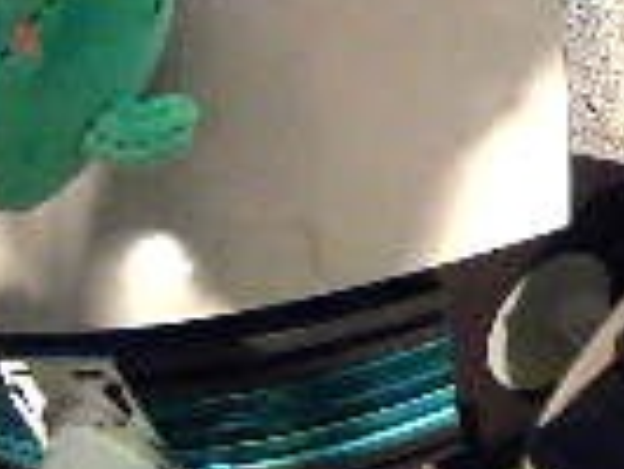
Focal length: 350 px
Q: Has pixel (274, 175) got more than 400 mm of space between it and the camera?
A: no
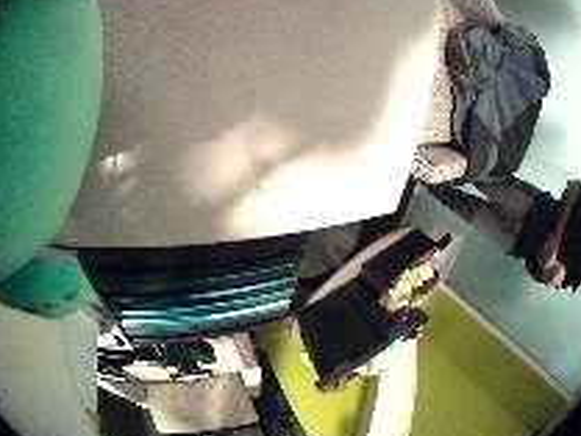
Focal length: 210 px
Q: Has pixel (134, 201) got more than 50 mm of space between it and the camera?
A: yes
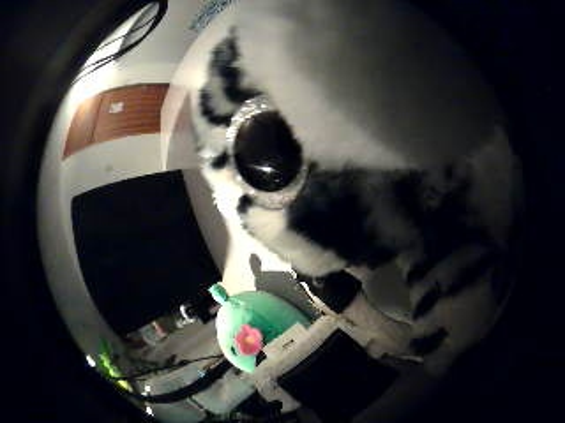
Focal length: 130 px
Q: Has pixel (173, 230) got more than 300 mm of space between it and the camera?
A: no
